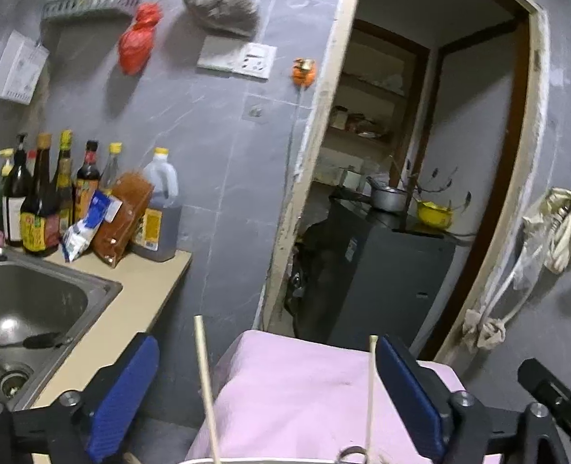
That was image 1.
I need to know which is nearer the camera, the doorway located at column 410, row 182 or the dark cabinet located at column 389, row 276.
the dark cabinet
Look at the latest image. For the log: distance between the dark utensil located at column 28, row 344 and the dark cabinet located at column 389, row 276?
~1219 mm
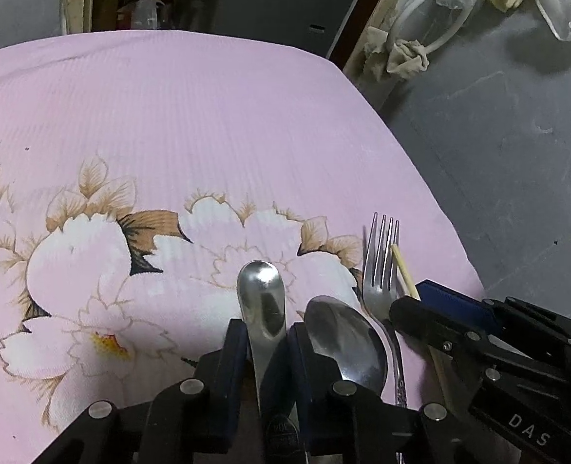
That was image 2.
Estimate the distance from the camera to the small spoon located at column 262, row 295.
~120 mm
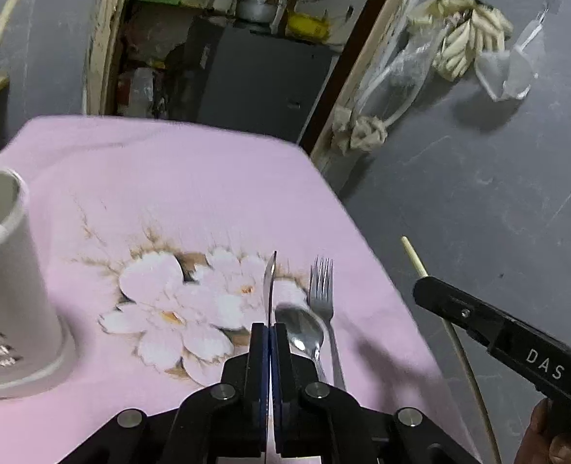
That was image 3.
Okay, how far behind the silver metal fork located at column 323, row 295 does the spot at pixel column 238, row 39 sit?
~603 mm
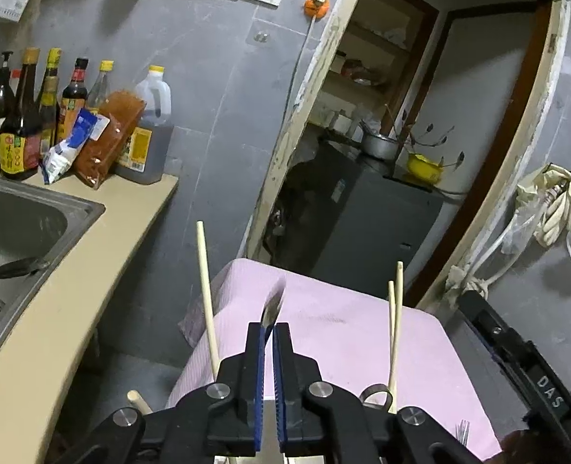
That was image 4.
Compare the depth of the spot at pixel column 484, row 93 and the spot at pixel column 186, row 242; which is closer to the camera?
the spot at pixel column 186, row 242
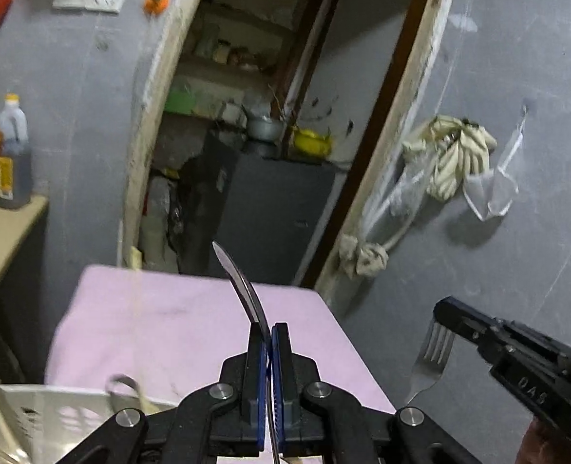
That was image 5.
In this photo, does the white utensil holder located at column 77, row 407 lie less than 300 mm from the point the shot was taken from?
yes
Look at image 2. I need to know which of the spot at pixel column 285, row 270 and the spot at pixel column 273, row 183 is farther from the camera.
the spot at pixel column 273, row 183
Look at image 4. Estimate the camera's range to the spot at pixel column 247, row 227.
~776 mm
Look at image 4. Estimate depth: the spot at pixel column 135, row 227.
~447 mm
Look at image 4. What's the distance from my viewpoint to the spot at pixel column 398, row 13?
~1571 mm
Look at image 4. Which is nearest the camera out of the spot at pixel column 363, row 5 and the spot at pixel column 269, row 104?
the spot at pixel column 269, row 104
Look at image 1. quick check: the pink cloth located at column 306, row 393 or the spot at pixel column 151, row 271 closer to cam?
the pink cloth located at column 306, row 393
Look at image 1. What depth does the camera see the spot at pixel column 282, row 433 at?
~307 mm
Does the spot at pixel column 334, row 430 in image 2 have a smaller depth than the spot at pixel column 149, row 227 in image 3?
yes
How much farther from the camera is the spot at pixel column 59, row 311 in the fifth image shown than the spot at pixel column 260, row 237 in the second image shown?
545 mm
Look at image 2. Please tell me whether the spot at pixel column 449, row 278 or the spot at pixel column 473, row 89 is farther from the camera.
the spot at pixel column 473, row 89
